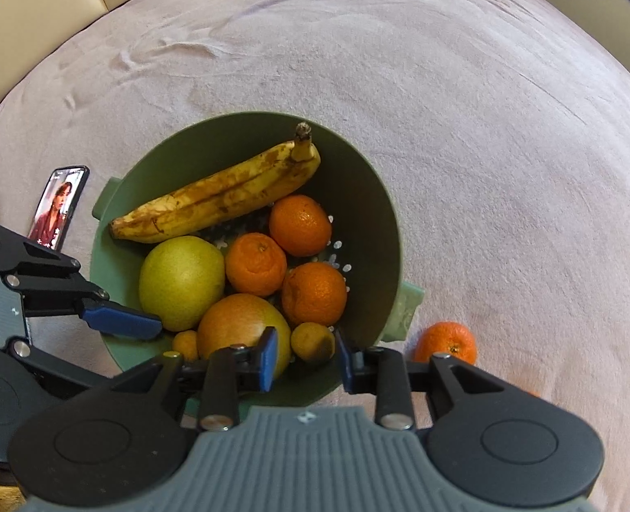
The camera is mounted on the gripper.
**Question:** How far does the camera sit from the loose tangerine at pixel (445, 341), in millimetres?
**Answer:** I'd say 189mm.

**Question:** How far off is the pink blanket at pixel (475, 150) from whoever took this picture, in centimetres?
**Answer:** It's 28.4cm away.

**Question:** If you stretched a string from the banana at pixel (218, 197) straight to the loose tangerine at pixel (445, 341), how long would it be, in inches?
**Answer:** I get 7.3in.

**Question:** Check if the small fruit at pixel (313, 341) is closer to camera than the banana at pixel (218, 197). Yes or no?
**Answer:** yes

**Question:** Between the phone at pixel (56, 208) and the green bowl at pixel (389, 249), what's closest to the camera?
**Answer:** The nearer one is the green bowl.

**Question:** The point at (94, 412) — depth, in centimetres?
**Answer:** Looks like 4.9cm.

